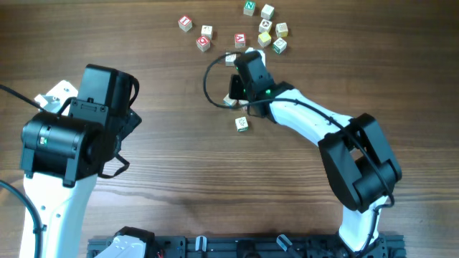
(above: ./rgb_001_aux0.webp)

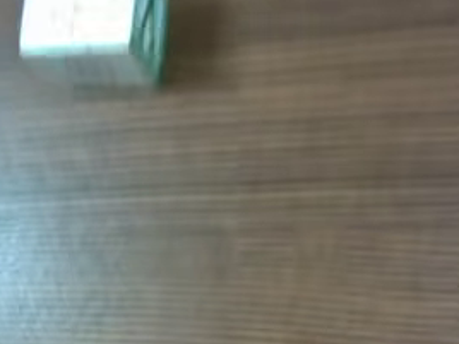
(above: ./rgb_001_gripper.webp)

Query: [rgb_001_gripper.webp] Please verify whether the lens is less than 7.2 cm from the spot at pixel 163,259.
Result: No
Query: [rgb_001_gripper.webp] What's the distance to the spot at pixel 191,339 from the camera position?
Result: 14.5 cm
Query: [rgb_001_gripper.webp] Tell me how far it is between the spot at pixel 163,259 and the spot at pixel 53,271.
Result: 3.3 cm
